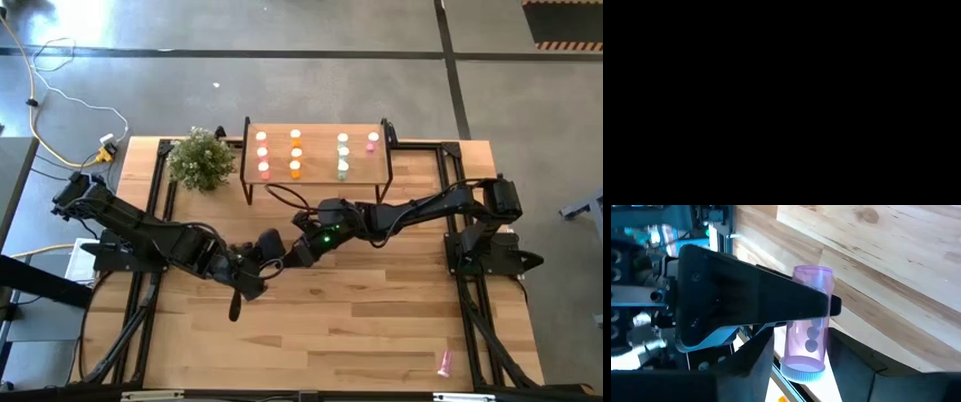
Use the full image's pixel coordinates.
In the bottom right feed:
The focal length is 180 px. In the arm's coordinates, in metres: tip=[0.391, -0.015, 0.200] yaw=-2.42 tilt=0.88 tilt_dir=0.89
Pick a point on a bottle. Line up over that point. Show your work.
Bottle: pixel (809, 330)
Going straight down, the gripper lands at: (803, 335)
Gap right in the image ≈ 0.004 m
Gap up in the image ≈ 0.005 m
Image right, in the arm's axes = (cos(yaw), sin(yaw)) = (cos(-2.42), sin(-2.42)) = (-0.751, -0.661)
Image up, in the arm's axes = (-sin(yaw), cos(yaw)) = (0.661, -0.751)
Move = gap right × image right + gap up × image up = 0.004 × (-0.751, -0.661) + 0.005 × (0.661, -0.751) = (0.000, -0.006) m
New position = tip + move = (0.391, -0.015) + (0.000, -0.006) = (0.391, -0.021) m
Distance to move = √(0.000² + (-0.006)²) = 0.006 m
Lined up before moving (within 0.02 m)? 0.006 < 0.02, so yes
